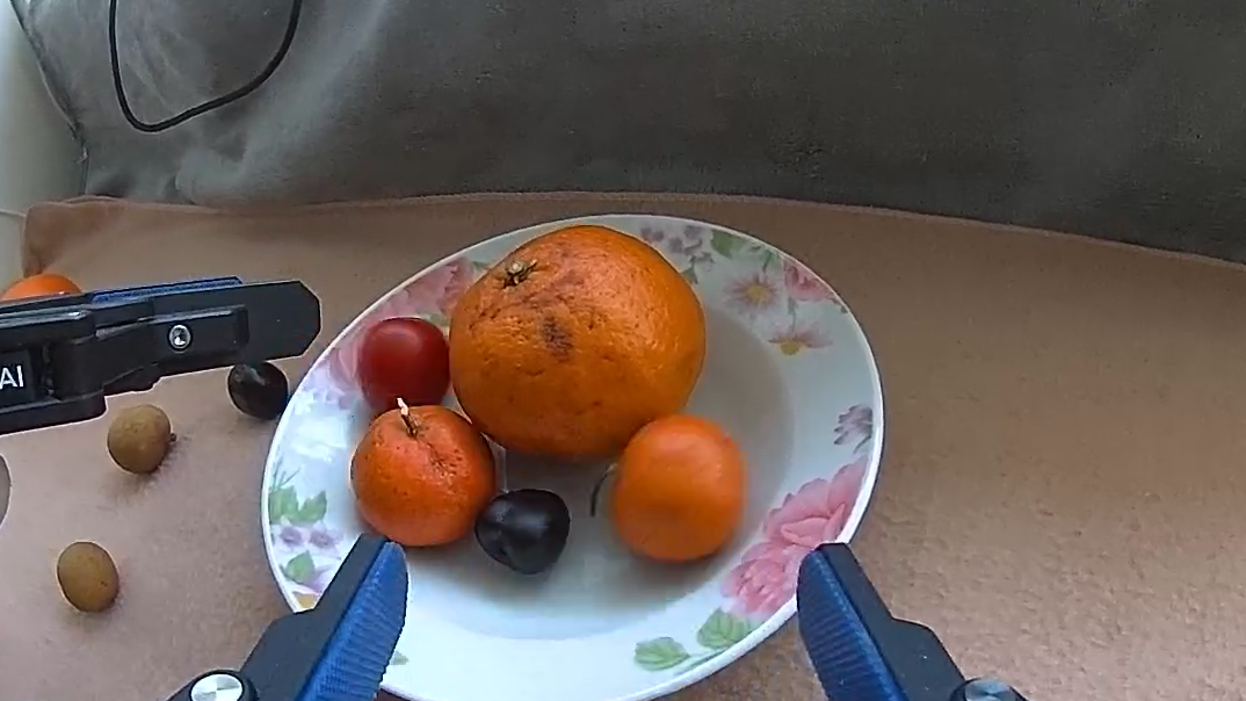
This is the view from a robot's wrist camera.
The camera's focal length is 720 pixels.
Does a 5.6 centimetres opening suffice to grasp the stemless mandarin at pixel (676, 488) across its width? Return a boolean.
True
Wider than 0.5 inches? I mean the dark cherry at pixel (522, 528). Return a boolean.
True
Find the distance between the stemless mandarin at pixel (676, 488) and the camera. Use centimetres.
Roughly 16.3 centimetres
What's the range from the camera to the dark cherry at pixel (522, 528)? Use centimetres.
Roughly 18.1 centimetres
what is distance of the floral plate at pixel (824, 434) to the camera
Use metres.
Roughly 0.179 metres
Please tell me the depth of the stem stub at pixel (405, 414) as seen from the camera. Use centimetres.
Roughly 18.9 centimetres
